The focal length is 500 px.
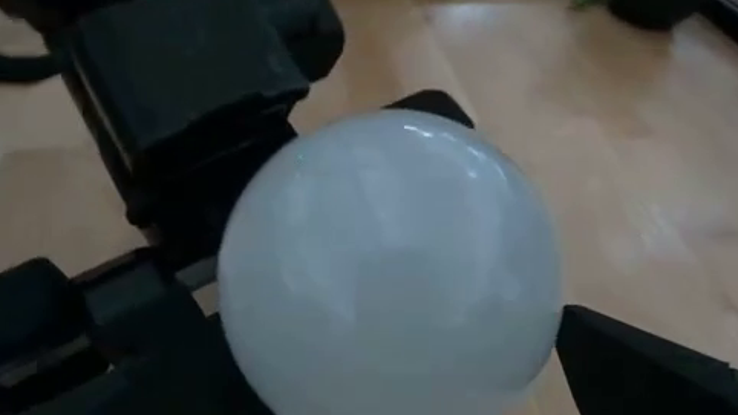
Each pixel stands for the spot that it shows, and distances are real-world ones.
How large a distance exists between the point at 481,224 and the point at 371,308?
0.073ft

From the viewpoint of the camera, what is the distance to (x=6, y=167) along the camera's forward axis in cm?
27.7

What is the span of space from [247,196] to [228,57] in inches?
1.82

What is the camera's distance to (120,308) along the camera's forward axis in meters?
0.136

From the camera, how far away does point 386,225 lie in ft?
0.254

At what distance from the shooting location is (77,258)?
23.9cm

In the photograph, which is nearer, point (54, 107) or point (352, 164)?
point (352, 164)

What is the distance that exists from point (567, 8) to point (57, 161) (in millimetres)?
461

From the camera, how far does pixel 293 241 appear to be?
0.257 feet

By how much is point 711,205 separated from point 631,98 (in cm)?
11.6

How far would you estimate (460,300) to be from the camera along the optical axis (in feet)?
0.251

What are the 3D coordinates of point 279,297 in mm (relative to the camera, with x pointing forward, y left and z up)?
(77, 14, -14)

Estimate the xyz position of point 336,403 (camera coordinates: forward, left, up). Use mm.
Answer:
(77, 5, -31)

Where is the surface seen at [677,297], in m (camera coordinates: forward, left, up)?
(0.259, -0.161, -0.048)

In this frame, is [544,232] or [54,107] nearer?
[544,232]

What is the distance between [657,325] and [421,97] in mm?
169

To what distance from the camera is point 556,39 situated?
17.79 inches

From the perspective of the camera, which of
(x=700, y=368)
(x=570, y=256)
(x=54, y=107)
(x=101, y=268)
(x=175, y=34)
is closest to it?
(x=700, y=368)

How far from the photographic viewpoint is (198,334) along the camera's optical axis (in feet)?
0.278

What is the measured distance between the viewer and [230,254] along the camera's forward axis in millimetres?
84

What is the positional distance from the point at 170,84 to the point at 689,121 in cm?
39.3

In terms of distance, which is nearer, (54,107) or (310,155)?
(310,155)

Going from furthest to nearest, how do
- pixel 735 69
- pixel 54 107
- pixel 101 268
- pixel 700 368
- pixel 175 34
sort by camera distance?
pixel 735 69 → pixel 54 107 → pixel 101 268 → pixel 175 34 → pixel 700 368
